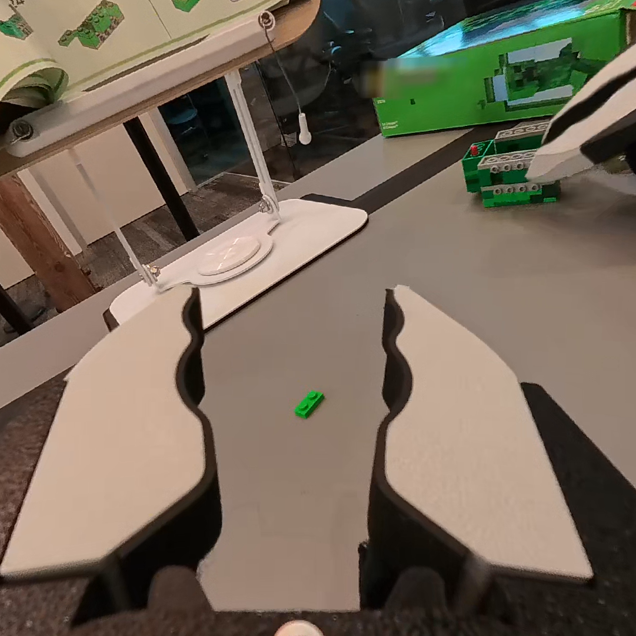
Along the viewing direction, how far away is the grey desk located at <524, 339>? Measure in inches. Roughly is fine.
9 in
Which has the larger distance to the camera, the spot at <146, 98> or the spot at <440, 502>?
The spot at <146, 98>
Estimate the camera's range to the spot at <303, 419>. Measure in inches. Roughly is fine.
9 in
